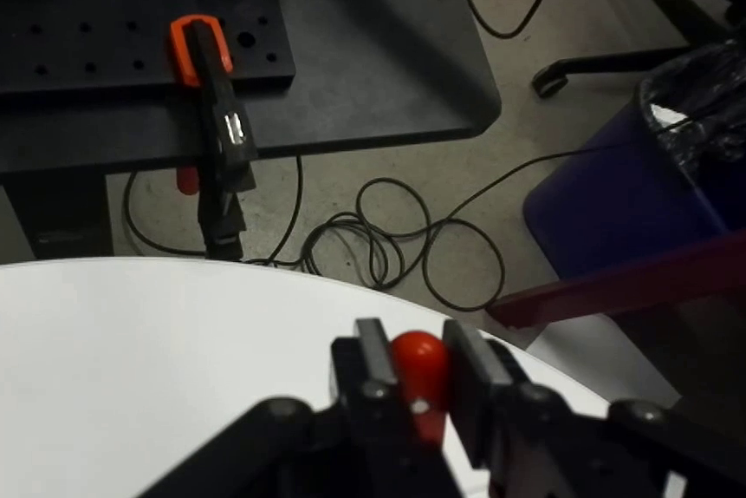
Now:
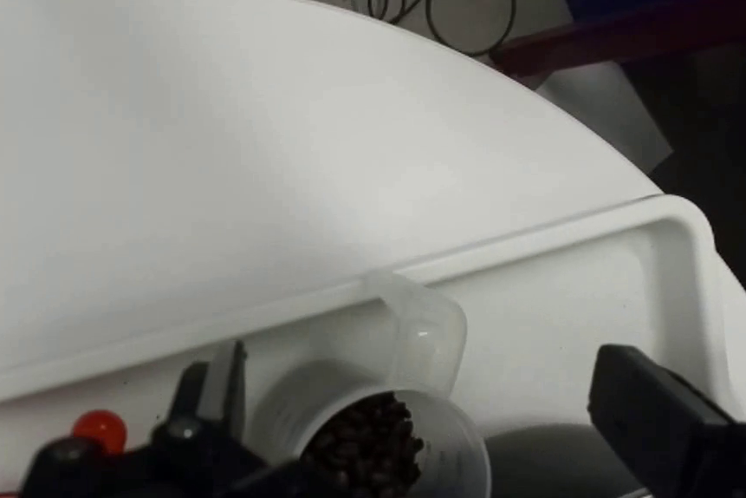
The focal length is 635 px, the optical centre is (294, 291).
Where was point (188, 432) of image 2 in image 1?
on the gripper
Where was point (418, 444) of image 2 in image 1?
out of view
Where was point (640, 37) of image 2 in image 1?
[621, 293]
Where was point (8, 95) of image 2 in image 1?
[52, 353]
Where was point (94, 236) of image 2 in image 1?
[113, 479]
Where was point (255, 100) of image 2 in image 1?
[266, 353]
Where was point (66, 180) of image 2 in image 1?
[94, 427]
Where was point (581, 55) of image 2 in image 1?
[571, 309]
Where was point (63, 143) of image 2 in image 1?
[95, 393]
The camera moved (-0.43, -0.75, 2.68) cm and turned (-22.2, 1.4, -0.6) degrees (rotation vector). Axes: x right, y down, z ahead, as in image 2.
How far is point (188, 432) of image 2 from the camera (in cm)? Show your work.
Match in image 1: it moves with the camera, so can't triangulate
Depth: about 11.2 cm
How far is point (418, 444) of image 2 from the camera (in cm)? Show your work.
Match in image 1: out of view, so can't triangulate
Depth: about 30.0 cm
